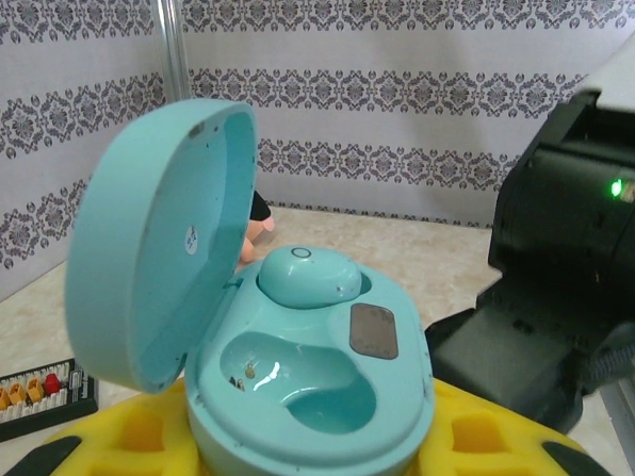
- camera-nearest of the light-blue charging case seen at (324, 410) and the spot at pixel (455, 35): The light-blue charging case seen at (324, 410).
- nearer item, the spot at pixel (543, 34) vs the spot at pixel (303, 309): The spot at pixel (303, 309).
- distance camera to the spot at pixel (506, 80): 68.7 centimeters.
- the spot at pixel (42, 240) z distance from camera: 58.9 centimeters.
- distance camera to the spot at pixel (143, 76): 75.9 centimeters.
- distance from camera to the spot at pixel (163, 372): 6.8 centimeters.
